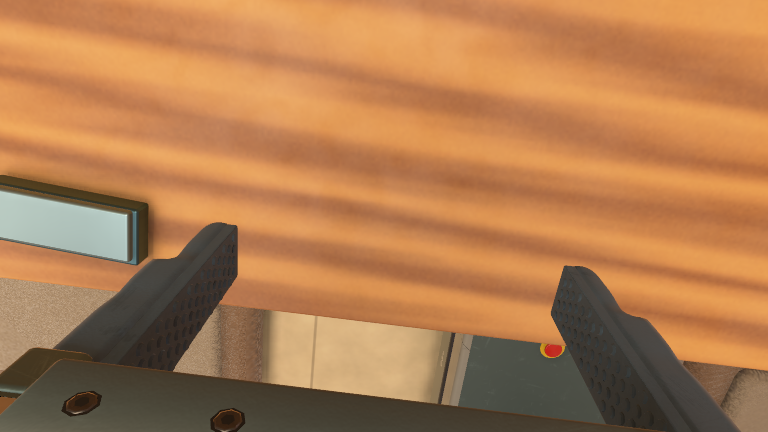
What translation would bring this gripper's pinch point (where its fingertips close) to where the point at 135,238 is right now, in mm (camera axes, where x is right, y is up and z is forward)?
(-153, 5, 117)

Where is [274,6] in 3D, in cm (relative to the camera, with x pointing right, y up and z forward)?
(-5.7, 10.8, 24.3)

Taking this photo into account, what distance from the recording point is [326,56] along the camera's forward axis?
0.824 feet

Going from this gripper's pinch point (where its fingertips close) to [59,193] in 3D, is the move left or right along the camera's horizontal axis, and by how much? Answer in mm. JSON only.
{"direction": "left", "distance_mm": 194}

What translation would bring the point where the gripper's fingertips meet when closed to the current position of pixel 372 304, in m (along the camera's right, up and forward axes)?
(-0.012, -0.039, 0.143)

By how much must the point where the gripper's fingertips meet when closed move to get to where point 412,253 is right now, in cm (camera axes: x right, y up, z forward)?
(1.3, -0.5, 12.8)

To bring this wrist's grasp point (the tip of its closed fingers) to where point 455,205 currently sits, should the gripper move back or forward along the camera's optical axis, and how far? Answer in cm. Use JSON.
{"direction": "forward", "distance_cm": 11.6}

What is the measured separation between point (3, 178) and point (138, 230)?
0.085 metres

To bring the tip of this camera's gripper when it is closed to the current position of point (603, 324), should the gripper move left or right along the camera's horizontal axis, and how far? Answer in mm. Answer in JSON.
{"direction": "right", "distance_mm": 55}

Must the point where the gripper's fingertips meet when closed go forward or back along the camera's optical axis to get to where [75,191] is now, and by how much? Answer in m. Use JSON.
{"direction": "forward", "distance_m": 0.117}

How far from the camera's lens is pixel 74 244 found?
0.909 ft

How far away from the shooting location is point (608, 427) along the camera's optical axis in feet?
0.241

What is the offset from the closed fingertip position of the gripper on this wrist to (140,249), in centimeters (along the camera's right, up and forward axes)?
(-15.3, -0.2, 12.3)

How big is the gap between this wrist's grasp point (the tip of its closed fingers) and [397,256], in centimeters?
13.0

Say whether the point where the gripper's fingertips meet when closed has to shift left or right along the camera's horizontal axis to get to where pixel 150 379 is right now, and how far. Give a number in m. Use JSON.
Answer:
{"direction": "left", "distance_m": 0.040}

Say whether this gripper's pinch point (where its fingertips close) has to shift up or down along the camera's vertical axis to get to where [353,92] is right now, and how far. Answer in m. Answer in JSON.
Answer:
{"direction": "up", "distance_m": 0.086}

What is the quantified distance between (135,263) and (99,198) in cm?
4.4

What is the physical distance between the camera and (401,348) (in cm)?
125.8

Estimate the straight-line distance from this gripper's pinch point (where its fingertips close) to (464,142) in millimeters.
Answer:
125
